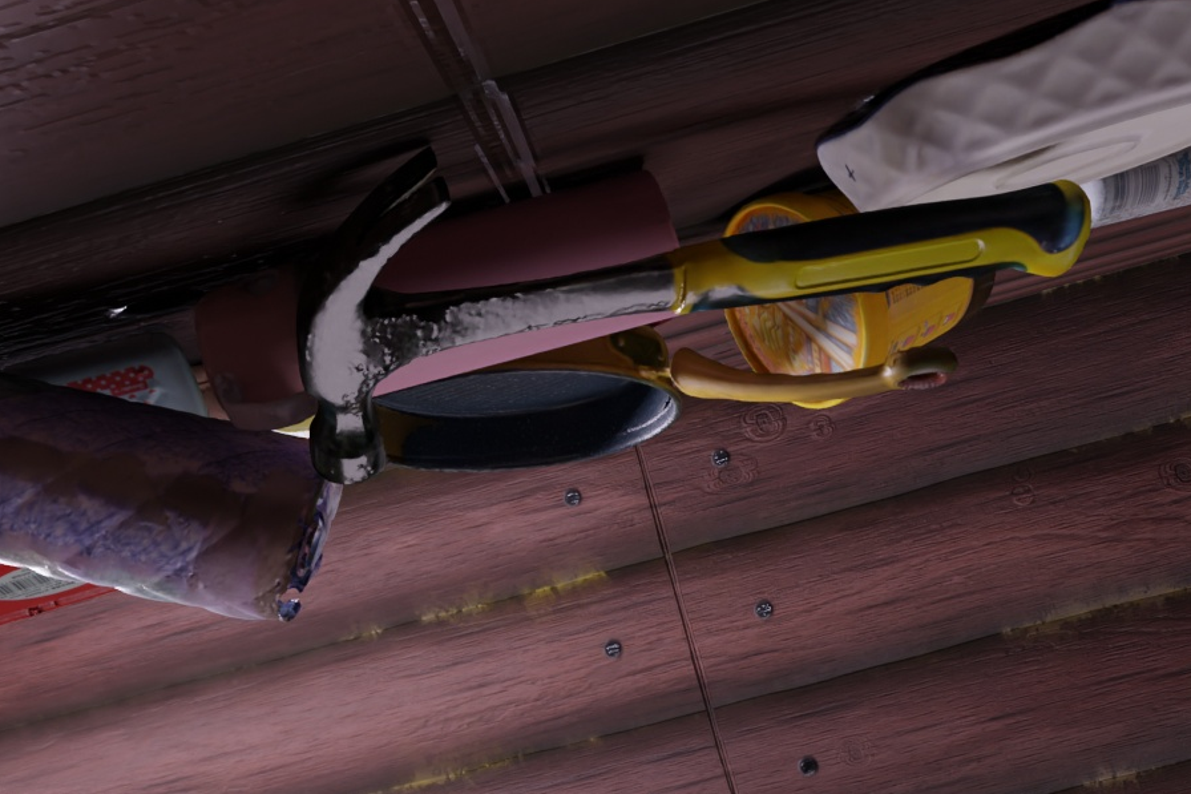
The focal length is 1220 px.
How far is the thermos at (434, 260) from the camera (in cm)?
50.7
